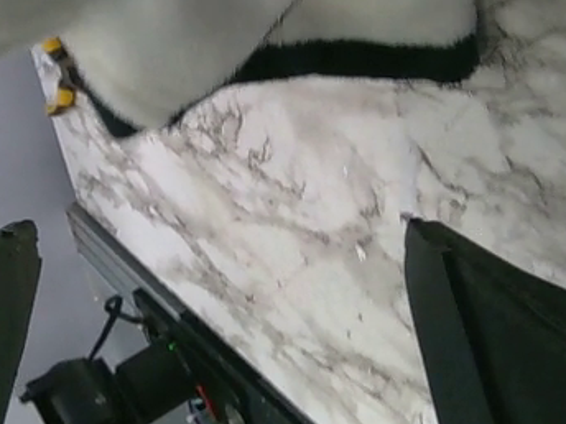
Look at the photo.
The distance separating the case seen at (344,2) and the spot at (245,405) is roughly 41.1 centimetres.
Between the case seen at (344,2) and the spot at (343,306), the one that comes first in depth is the case seen at (344,2).
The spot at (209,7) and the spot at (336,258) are 20.4 centimetres apart.
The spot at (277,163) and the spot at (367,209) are 6.8 centimetres apart.
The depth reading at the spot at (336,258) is 34.0 centimetres.
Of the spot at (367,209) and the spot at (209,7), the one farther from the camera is the spot at (367,209).
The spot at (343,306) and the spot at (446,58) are 18.3 centimetres apart.
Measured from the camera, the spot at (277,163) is 34.6 centimetres away.
